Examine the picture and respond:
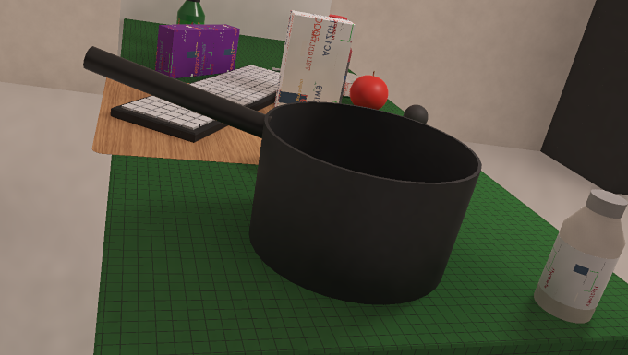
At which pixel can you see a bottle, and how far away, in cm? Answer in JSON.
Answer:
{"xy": [583, 258], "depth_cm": 48.7}

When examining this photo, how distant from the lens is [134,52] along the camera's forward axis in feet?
3.658

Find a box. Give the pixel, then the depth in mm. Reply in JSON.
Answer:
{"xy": [314, 58], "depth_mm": 803}

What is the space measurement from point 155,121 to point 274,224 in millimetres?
331

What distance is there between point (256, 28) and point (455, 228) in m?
1.160

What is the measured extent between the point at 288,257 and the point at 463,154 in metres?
0.201

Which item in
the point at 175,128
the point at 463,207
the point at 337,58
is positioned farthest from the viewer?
the point at 337,58

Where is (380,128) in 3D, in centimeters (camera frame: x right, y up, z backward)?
(7.3, 5.3, -61.1)

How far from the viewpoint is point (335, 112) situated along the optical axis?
602 mm

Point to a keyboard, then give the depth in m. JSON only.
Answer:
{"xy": [194, 125], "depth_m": 0.738}

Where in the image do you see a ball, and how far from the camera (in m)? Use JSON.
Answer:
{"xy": [416, 113], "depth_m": 0.961}

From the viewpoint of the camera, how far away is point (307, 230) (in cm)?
45.7

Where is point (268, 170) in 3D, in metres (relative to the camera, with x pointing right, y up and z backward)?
(-0.039, 0.006, -0.479)

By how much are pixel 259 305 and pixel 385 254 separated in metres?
0.108

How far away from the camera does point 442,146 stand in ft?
1.883

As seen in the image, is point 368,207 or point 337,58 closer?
point 368,207

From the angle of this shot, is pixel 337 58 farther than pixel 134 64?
Yes

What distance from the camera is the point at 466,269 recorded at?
56.0cm

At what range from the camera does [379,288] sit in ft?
1.532

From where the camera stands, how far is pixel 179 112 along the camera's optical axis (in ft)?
2.553

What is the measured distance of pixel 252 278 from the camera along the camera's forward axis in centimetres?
47.4
